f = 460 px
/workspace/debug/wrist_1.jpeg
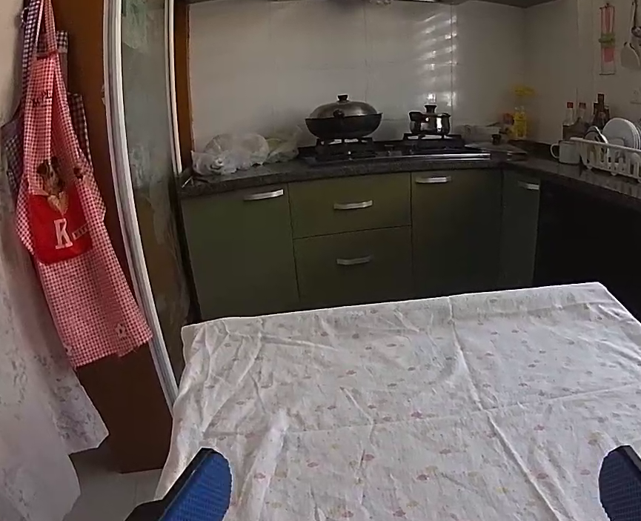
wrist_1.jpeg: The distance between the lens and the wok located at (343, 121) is 176 centimetres.
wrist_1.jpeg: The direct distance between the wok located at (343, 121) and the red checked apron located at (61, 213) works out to 114 centimetres.
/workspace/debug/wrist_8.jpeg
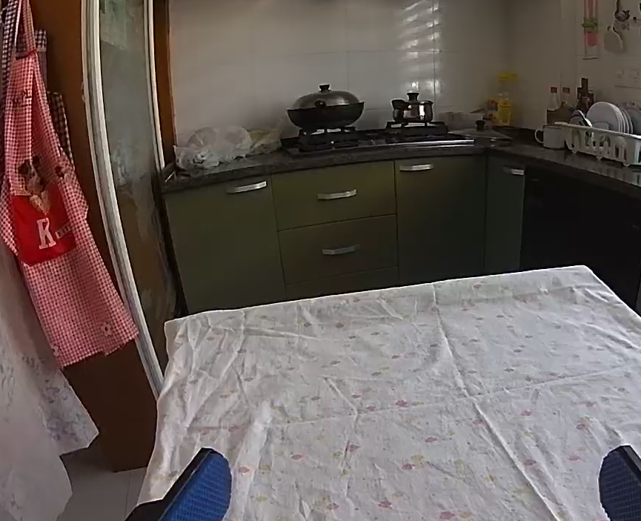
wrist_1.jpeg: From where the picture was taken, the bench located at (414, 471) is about 35 centimetres away.
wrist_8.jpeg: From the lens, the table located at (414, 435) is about 38 centimetres away.
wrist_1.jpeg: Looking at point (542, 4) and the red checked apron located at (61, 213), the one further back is point (542, 4).
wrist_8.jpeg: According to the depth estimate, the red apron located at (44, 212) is 93 centimetres from the camera.
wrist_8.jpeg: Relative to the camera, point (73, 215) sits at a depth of 97 centimetres.
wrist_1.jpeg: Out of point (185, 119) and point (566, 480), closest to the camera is point (566, 480).
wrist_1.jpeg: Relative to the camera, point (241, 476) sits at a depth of 37 centimetres.
